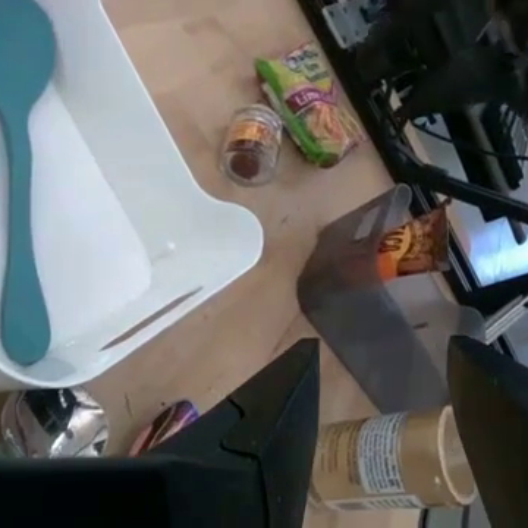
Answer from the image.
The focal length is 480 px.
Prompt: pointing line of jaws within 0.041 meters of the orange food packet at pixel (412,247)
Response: no

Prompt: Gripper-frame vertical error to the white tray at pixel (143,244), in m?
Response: The up/down move of the end effector in its own frame that lines it up with the white tray at pixel (143,244) is 0.024 meters down.

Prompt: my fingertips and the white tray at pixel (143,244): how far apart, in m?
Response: Roughly 0.206 meters.

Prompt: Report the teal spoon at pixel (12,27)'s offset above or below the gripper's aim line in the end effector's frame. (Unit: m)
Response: Around 0.087 meters up, I think.

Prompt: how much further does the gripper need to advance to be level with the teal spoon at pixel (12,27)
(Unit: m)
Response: 0.153 meters along the approach axis.

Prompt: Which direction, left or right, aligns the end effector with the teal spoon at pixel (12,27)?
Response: Left, as far as I can tell.

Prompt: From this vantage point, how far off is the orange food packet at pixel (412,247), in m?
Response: About 0.355 meters from the camera.

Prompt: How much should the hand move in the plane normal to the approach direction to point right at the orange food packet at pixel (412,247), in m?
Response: The gripper should go 0.046 meters right and 0.050 meters down.

